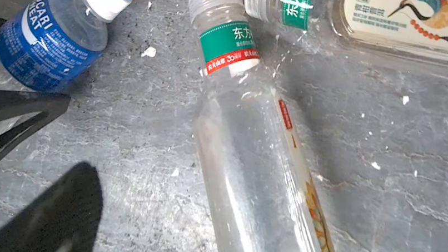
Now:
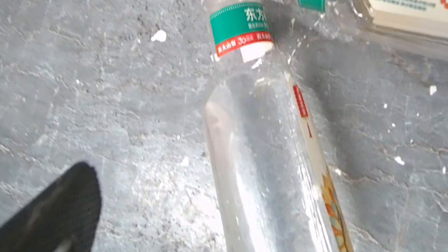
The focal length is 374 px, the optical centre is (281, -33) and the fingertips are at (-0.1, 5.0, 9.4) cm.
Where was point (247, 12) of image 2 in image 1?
[235, 31]
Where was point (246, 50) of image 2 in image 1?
[234, 67]
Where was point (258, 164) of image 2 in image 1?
[246, 173]
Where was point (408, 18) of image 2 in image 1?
[382, 38]
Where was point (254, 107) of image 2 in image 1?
[241, 119]
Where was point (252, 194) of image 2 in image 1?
[241, 202]
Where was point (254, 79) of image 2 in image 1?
[242, 92]
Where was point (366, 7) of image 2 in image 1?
[344, 26]
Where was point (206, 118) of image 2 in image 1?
[196, 131]
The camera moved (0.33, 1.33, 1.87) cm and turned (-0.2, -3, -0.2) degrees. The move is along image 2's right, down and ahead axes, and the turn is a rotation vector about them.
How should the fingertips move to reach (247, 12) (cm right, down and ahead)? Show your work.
Same point in image 1: (235, 31)
Lens distortion: small, but non-square pixels can throw off triangulation
Depth by eye ≈ 24.5 cm
Right of the camera ≈ -2.2 cm
Down from the camera ≈ 2.8 cm
Offset = (right, down, depth) - fingertips = (-2.2, 2.8, 24.5) - (-0.1, 5.0, 9.4) = (-2.1, -2.2, 15.1) cm
Would the fingertips close on that exact spot? no
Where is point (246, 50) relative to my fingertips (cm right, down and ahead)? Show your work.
Same point in image 1: (234, 67)
Lens distortion: small, but non-square pixels can throw off triangulation
Depth by eye ≈ 23.4 cm
Right of the camera ≈ -2.2 cm
Down from the camera ≈ 4.9 cm
Offset = (right, down, depth) - fingertips = (-2.2, 4.9, 23.4) - (-0.1, 5.0, 9.4) = (-2.1, -0.1, 14.0) cm
Would the fingertips close on that exact spot? no
